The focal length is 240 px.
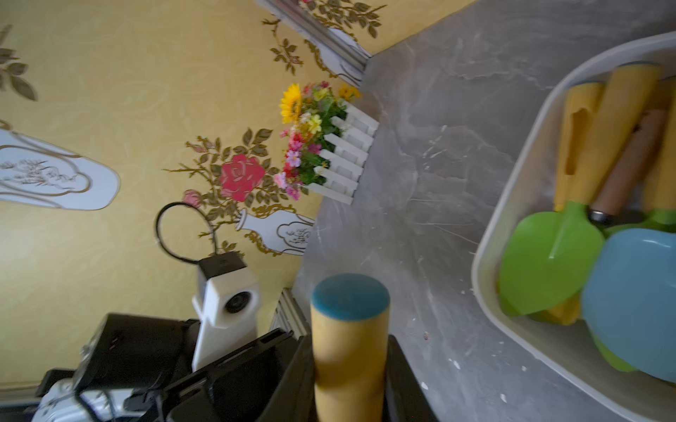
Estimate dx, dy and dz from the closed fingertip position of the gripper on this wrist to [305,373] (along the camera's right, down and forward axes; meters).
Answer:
(-0.012, -0.005, -0.023)

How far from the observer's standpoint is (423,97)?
477 mm

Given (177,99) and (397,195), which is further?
(177,99)

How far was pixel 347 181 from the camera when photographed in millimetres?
571

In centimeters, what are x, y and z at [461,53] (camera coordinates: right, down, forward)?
(20.8, -26.5, 42.5)

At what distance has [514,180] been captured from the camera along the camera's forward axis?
233 millimetres

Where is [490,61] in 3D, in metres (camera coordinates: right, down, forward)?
(0.229, -0.222, 0.373)

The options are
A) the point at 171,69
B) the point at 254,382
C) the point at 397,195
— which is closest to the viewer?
the point at 254,382

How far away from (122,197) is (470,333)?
0.738 metres

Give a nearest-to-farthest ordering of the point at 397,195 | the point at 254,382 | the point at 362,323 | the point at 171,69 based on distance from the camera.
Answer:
the point at 362,323, the point at 254,382, the point at 397,195, the point at 171,69

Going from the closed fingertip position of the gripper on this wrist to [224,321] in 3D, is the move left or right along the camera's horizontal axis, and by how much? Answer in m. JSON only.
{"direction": "left", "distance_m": 0.086}

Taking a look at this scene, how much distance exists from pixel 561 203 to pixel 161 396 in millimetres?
358

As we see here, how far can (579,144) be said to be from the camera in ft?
0.695

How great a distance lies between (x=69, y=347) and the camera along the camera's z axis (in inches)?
22.26

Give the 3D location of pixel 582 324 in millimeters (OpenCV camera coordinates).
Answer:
(213, 94, 212)

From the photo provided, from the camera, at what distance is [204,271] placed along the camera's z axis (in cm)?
16.8

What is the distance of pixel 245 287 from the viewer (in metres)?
0.169

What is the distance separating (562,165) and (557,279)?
0.099 metres

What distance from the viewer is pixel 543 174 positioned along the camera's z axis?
24.5 cm

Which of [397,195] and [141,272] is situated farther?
[141,272]

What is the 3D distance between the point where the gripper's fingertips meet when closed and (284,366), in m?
0.133

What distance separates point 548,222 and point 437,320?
0.182m

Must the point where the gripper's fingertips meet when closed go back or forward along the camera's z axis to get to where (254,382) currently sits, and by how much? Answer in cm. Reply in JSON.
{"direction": "forward", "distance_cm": 9.5}

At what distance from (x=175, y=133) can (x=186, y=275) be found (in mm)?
349

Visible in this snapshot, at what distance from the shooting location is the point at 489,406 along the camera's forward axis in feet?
0.854

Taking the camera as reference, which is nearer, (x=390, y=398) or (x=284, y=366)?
(x=390, y=398)

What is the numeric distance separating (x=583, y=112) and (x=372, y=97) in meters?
0.495
